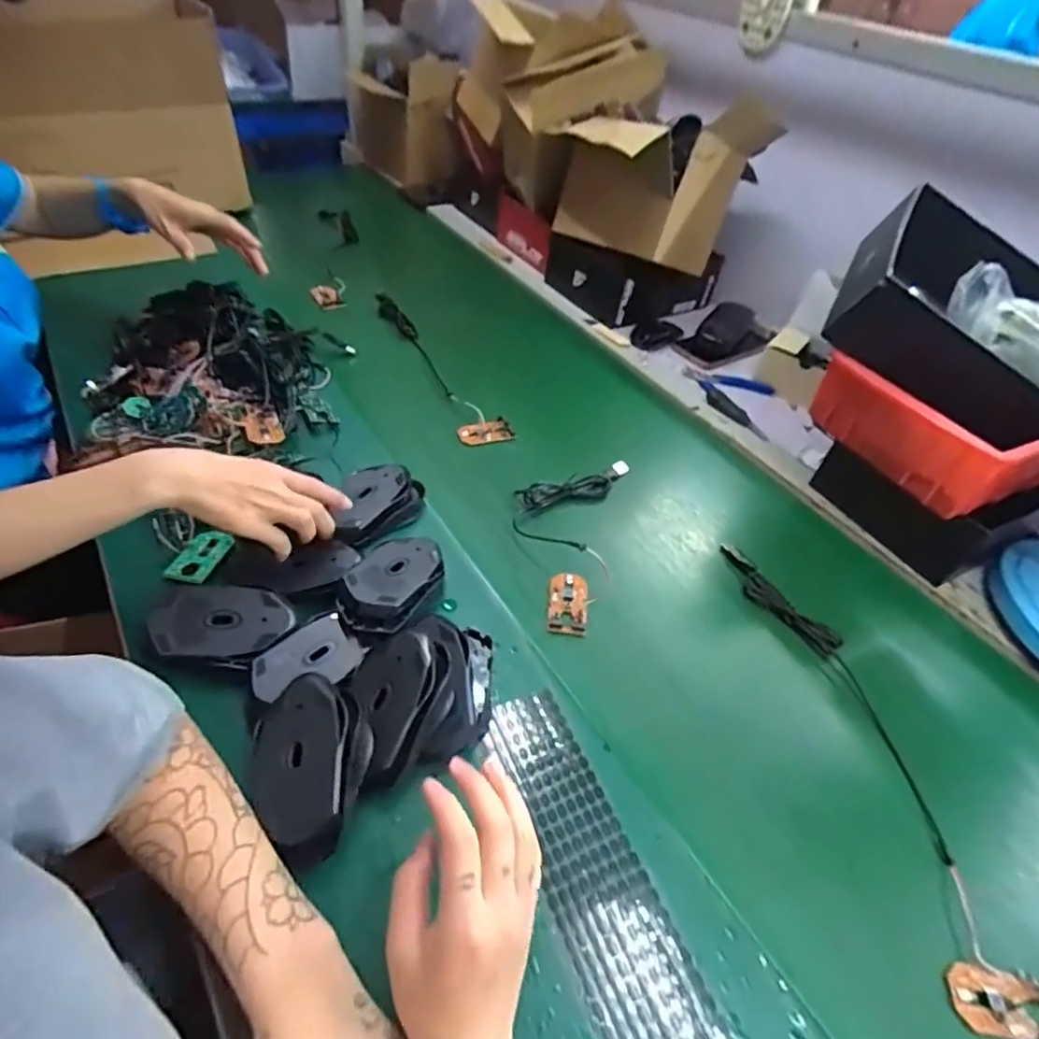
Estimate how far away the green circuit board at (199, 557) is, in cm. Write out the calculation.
Edges: (220, 532), (179, 582)
Real size ≈ 6.2 cm
Apparent size = √((220 − 179)² + (582 − 532)²) = 65 px
Focal length ≈ 600 px
Distance from the camera = focal length × real size ÷ apparent size = 600 × 6.2 ÷ 65 = 57.2 cm
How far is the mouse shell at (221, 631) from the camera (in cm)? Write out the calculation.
Edges: (148, 616), (291, 630)
Real size ≈ 11.9 cm
Apparent size = √((291 − 148)² + (630 − 616)²) = 144 px
Distance from the camera = focal length × real size ÷ apparent size = 600 × 11.9 ÷ 144 = 49.6 cm
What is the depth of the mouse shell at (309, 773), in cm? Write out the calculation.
Edges: (347, 691), (282, 859)
Real size ≈ 12.5 cm
Apparent size = √((347 − 282)² + (859 − 691)²) = 180 px
Distance from the camera = focal length × real size ÷ apparent size = 600 × 12.5 ÷ 180 = 41.7 cm
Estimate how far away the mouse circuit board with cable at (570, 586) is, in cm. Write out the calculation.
Edges: (619, 459), (580, 636)
Real size ≈ 19.2 cm
Apparent size = √((619 − 580)² + (636 − 459)²) = 181 px
Distance from the camera = focal length × real size ÷ apparent size = 600 × 19.2 ÷ 181 = 63.6 cm
